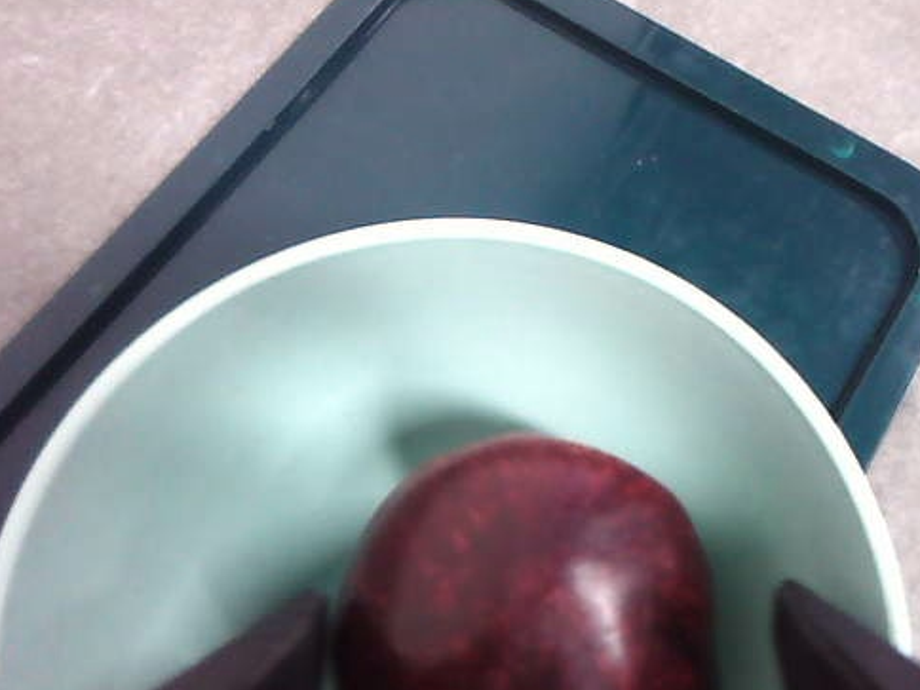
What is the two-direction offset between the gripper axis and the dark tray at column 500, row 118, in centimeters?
Left by 1.4 centimeters, up by 6.2 centimeters.

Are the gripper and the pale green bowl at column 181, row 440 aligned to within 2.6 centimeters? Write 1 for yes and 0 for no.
0

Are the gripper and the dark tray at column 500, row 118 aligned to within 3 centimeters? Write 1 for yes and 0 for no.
0

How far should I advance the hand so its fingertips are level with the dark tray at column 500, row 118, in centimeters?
11.7 centimeters.

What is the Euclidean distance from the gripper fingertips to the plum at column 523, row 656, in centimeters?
1.8 centimeters.

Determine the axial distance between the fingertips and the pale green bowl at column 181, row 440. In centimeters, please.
2.5 centimeters.

